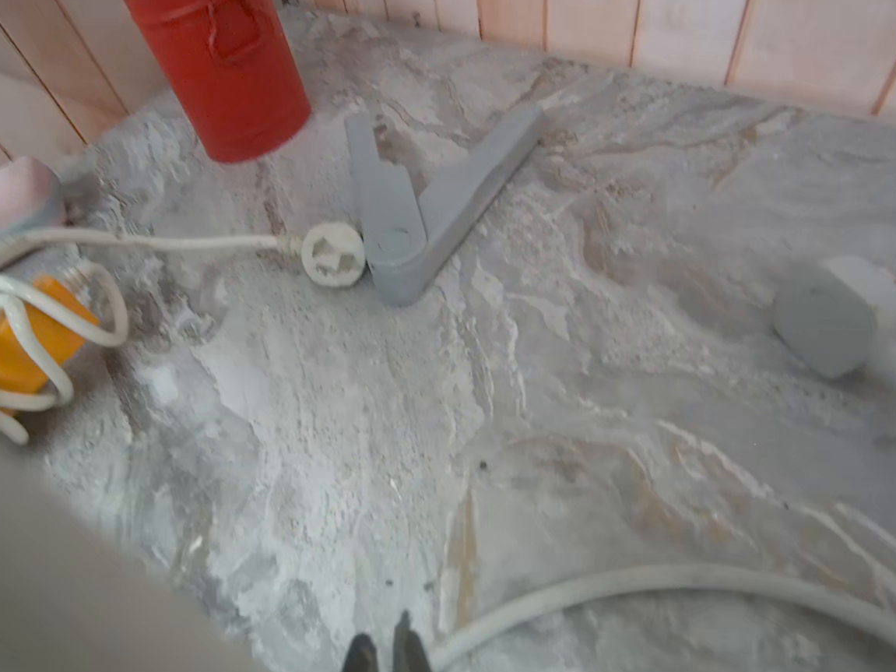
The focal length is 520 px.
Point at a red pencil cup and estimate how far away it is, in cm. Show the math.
Location: (203, 13)
Opposite edges: (169, 81), (282, 30)
Span in the image = sqrt((282 - 169)**2 + (81 - 30)**2) = 124 px
True span ~ 8.4 cm
Depth = focal length * true span / span in the image = 520 * 8.4 / 124 = 35.2 cm
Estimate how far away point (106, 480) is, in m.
0.258
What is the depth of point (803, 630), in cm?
15.3
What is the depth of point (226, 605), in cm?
20.6
